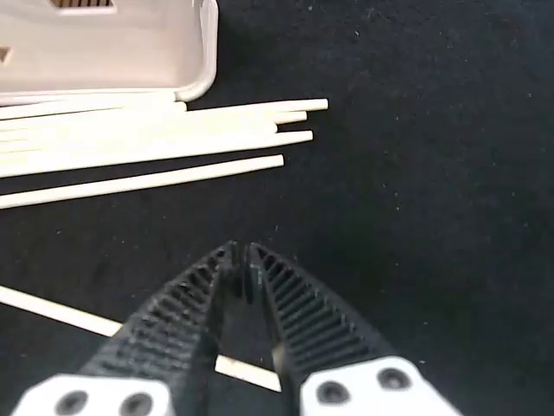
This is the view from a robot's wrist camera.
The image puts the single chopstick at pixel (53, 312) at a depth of 17.8cm.
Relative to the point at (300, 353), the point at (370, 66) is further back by 12.3cm.
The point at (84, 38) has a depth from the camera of 16.6cm.
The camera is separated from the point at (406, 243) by 18.5cm.
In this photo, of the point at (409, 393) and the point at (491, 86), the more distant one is the point at (491, 86).
